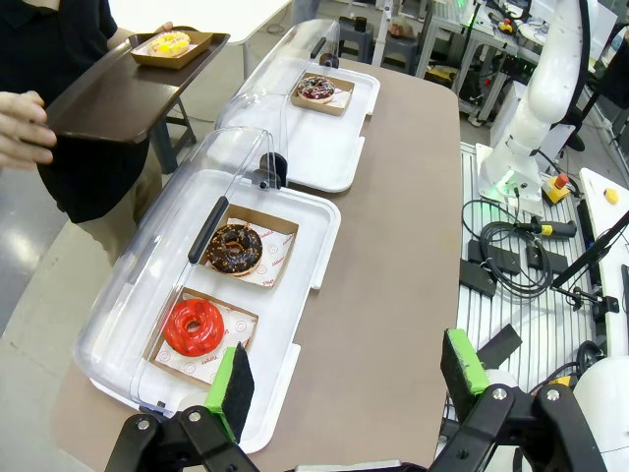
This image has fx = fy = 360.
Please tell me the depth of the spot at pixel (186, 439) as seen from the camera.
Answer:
Depth: 8.7cm.
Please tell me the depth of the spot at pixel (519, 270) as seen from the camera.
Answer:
Depth: 80.7cm.
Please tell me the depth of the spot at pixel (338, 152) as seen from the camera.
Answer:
Depth: 76.1cm.
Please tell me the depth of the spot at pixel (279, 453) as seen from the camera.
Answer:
Depth: 44.4cm.
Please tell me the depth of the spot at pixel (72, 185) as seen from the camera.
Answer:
Depth: 68.0cm.
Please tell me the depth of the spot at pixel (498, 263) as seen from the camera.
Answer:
Depth: 80.9cm.
